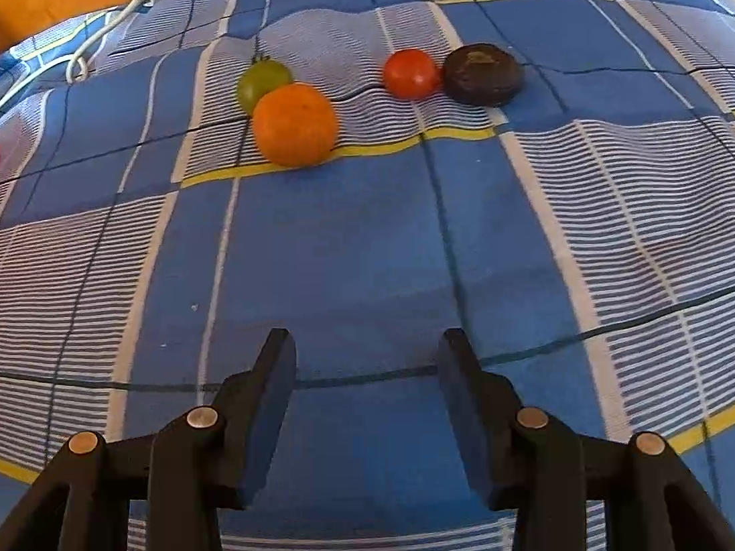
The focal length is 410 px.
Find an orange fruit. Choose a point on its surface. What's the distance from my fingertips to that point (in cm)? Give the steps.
Where the fingertips would meet: at (369, 342), depth: about 12.9 cm
Orange fruit: at (294, 122), depth: about 17.1 cm
Ahead = object depth - fingertip depth = 17.1 - 12.9 = 4.2 cm
Right of the fingertips: about -3.2 cm
Down from the fingertips: about -8.2 cm
Straight-line distance = sqrt(ahead^2 + right^2 + down^2) = sqrt(4.2^2 + (-3.2)^2 + (-8.2)^2) = 9.8 cm
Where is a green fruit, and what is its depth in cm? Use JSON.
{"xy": [264, 76], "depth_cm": 20.2}
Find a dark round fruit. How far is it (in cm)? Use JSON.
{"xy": [480, 74], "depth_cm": 19.0}
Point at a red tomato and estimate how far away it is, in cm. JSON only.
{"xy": [409, 74], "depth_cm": 19.9}
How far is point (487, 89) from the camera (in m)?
0.189
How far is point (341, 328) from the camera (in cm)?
13.7
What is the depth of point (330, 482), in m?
0.105
